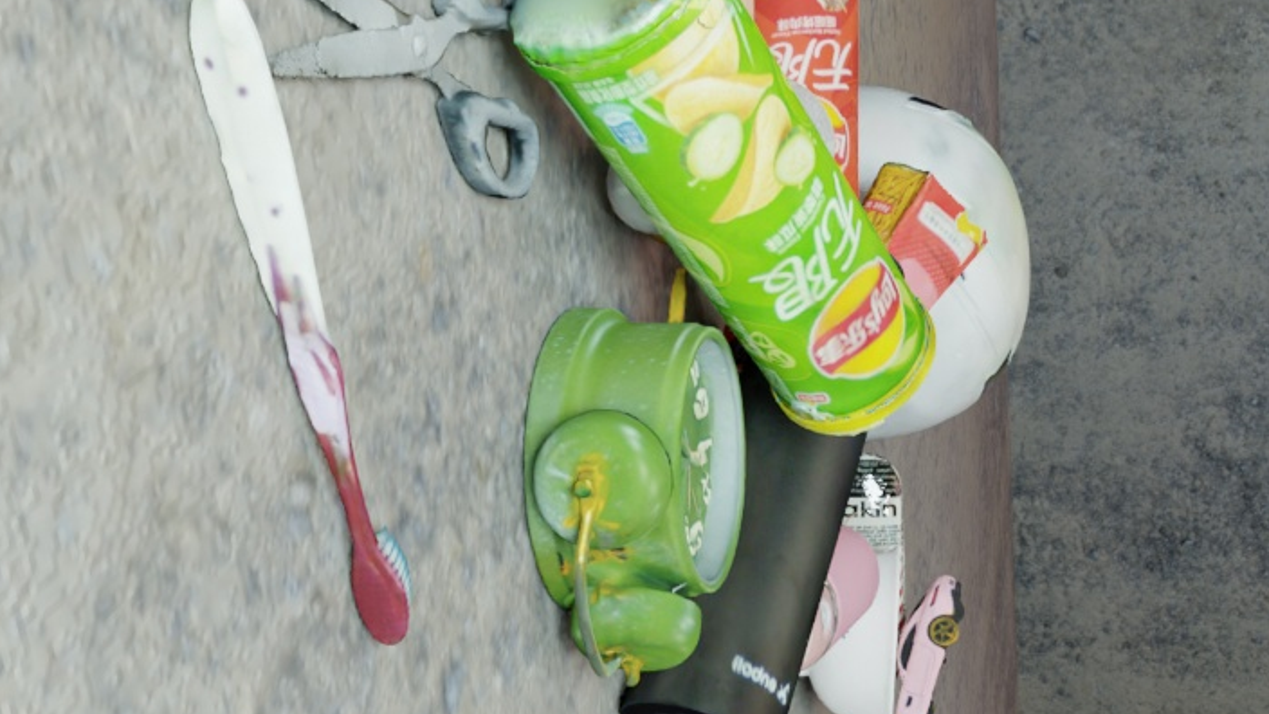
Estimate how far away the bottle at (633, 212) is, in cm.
71.9
